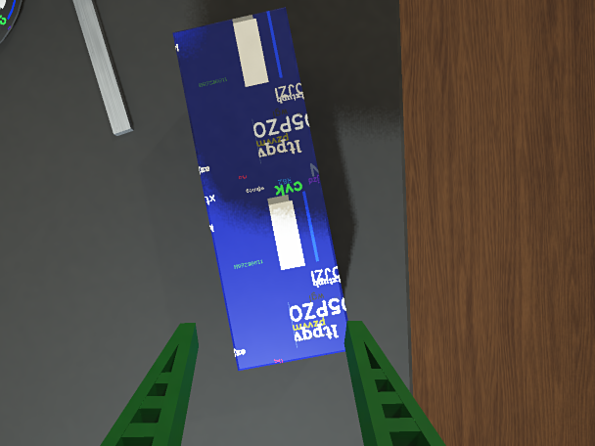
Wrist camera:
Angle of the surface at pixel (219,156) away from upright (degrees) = 90
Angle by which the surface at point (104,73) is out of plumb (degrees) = 90
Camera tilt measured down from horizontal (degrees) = 88
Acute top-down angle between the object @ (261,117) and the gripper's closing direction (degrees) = 79
